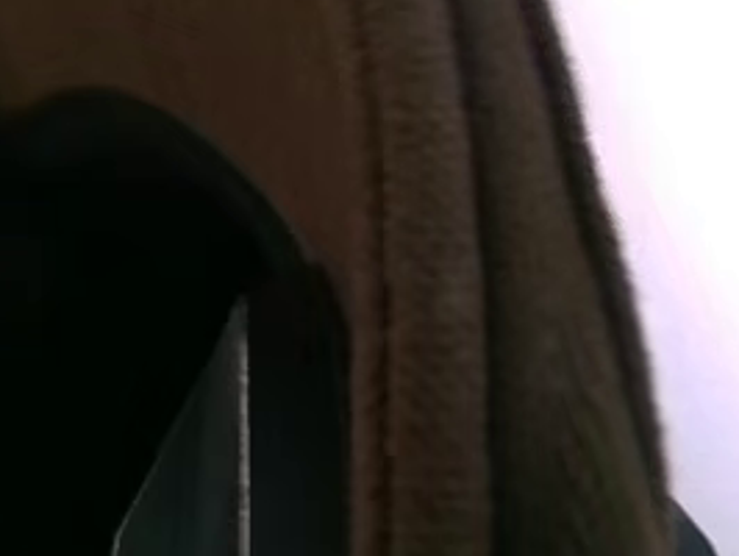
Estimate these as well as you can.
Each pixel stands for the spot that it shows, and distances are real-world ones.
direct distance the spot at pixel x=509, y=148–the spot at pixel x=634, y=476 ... 19 mm
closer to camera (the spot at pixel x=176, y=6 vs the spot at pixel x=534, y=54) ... the spot at pixel x=534, y=54
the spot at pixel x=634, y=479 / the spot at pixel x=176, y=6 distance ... 54 mm
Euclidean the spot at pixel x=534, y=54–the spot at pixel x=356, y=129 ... 11 mm
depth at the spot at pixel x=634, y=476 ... 62 mm
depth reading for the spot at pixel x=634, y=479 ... 62 mm
